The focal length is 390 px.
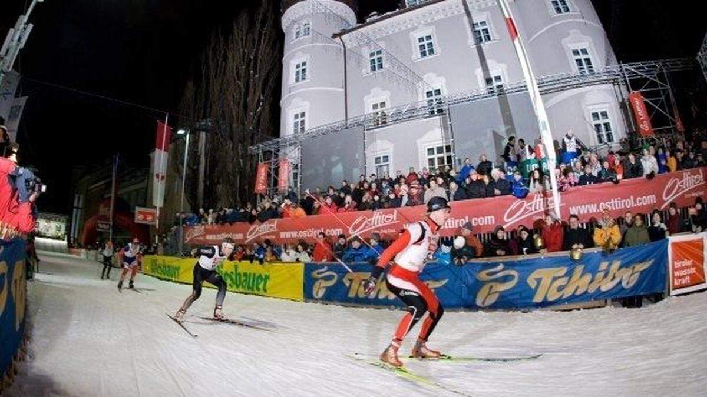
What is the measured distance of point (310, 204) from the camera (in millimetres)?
18047

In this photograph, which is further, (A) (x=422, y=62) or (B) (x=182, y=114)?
(B) (x=182, y=114)

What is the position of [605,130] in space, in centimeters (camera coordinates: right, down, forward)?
(1306, -350, 2023)

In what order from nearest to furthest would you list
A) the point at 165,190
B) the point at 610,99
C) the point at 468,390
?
the point at 468,390
the point at 610,99
the point at 165,190

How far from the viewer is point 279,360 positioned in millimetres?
5582

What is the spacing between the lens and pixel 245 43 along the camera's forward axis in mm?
28719

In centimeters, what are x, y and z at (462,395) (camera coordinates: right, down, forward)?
(118, 215, 426)

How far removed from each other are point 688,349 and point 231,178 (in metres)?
25.9

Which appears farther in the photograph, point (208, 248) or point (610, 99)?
point (610, 99)

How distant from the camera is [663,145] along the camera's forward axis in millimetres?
16656

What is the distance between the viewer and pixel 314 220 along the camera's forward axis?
53.8 ft

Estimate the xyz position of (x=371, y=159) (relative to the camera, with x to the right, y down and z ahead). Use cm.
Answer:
(115, -248, 2495)

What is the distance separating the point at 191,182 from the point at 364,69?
52.1 ft

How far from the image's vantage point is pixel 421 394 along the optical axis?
429 centimetres

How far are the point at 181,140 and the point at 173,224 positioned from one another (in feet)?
25.3

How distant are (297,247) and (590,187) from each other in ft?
33.1

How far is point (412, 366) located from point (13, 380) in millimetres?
4518

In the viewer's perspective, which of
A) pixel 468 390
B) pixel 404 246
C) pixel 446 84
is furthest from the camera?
pixel 446 84

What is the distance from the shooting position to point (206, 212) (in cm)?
2717

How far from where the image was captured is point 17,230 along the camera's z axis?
562 cm

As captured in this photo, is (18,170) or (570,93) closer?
(18,170)

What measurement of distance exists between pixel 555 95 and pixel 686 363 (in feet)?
63.9

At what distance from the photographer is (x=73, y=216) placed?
5588 cm
